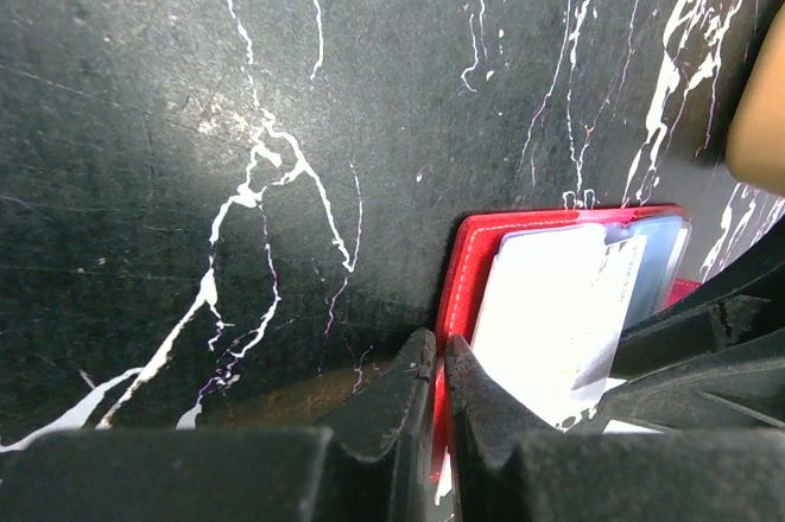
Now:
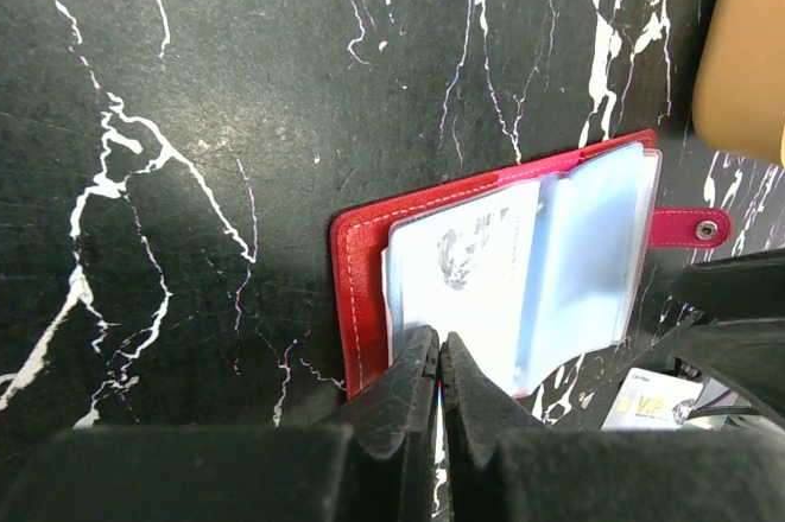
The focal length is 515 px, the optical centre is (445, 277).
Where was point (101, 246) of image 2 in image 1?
[232, 251]
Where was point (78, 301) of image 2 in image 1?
[205, 302]
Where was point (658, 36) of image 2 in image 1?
[709, 74]
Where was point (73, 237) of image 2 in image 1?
[211, 242]
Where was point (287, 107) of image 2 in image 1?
[404, 128]
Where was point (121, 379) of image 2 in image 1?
[226, 376]
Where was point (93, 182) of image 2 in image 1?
[236, 191]
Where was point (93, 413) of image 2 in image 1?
[197, 407]
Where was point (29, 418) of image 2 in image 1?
[146, 409]
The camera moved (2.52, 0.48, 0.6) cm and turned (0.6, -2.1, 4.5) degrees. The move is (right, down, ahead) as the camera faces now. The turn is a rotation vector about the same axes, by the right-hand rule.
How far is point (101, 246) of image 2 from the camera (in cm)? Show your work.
Same point in image 1: (232, 251)
Lens distortion: small
Corrected for the turn = (232, 251) rotated by (-0.6, 2.1, -4.5) degrees = (253, 273)
Disparity in x = 253 - 101 = 152 px
Pixels from centre = 253 - 445 = -192 px
Depth = (focal length * move right - pixels from centre * move ahead) / disparity = (515 * 2.52 - (-192) * 0.6) / 152 = (1297.8 - (-115.2)) / 152 = 1413 / 152 = 9.3 cm
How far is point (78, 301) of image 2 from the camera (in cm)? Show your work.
Same point in image 1: (205, 302)
Lens distortion: small
Corrected for the turn = (205, 302) rotated by (-0.6, 2.1, -4.5) degrees = (230, 325)
Disparity in x = 230 - 78 = 152 px
Pixels from centre = 230 - 445 = -215 px
Depth = (focal length * move right - pixels from centre * move ahead) / disparity = (515 * 2.52 - (-215) * 0.6) / 152 = (1297.8 - (-129)) / 152 = 1426.8 / 152 = 9.4 cm
